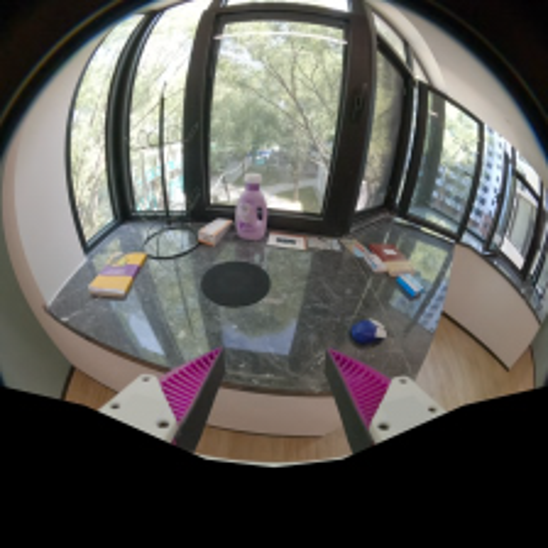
Operator: Who's closer to the camera, the round black mouse mat near 236,285 or the pink bottle near 250,209? Tell me briefly.
Robot: the round black mouse mat
Operator: Find the distance between point 133,329 and the camera. In inches, please. Tell me briefly.
Robot: Somewhere near 18.5 inches.
Operator: Which is closest to the camera between point 321,250 and point 429,363? Tell me briefly.
Robot: Should be point 321,250.
Operator: Can you tell how far point 280,143 is from the camera? In inches, please. Tell me briefly.
Robot: Approximately 30.8 inches.
